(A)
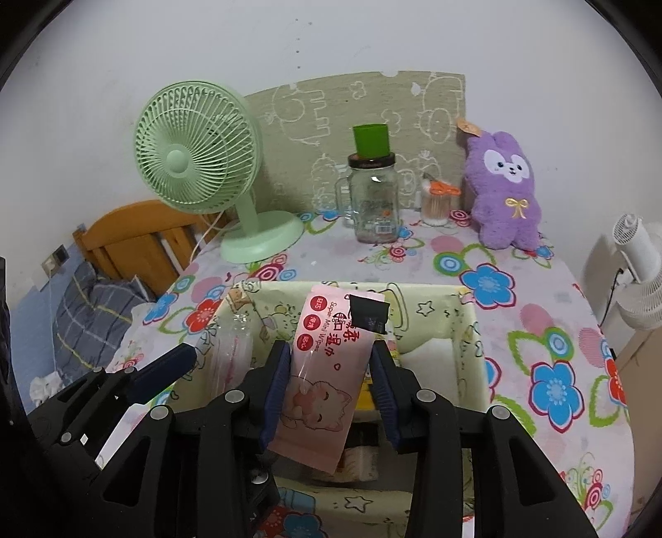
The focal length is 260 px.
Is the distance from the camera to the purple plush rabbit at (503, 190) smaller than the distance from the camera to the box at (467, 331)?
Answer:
No.
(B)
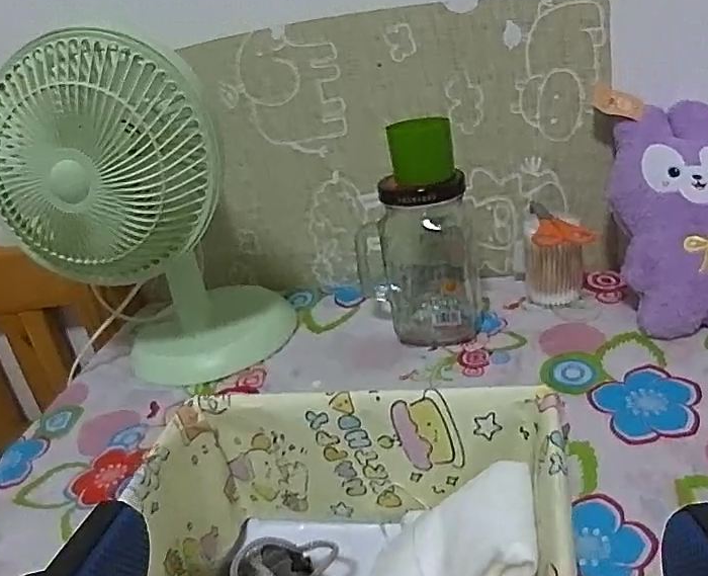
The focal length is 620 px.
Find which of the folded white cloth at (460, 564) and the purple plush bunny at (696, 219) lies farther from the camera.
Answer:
purple plush bunny
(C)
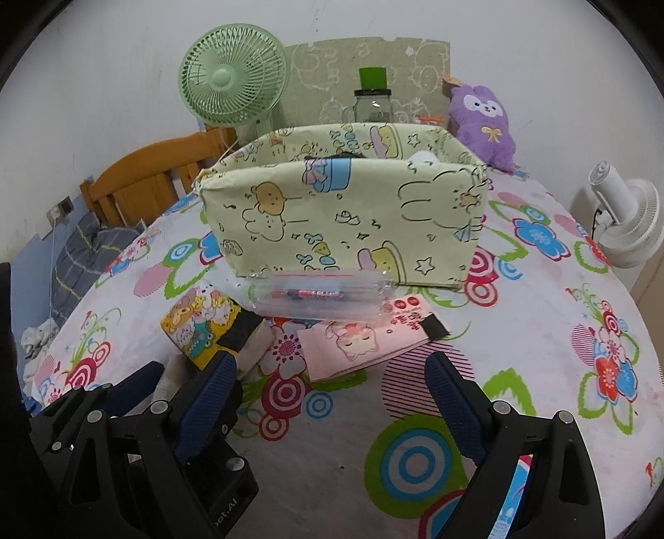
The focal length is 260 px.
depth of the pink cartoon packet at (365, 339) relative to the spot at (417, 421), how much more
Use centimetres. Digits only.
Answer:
3.1
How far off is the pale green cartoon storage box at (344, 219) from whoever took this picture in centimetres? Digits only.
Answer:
15.5
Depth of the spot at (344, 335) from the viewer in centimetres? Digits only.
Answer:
15.2
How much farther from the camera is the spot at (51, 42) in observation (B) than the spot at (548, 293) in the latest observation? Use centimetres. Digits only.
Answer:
23.3
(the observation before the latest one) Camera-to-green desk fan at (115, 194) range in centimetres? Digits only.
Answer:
43.3
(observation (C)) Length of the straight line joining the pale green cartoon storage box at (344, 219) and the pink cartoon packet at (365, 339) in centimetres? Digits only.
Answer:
7.4
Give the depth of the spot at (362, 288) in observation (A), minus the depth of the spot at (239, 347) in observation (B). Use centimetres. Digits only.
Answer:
-37.5
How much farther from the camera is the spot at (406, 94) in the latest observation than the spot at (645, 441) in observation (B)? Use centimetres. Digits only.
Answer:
8.4
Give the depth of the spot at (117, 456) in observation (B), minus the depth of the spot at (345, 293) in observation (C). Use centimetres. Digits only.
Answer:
30.6
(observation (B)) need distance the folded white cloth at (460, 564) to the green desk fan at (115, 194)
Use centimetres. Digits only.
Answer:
34.5
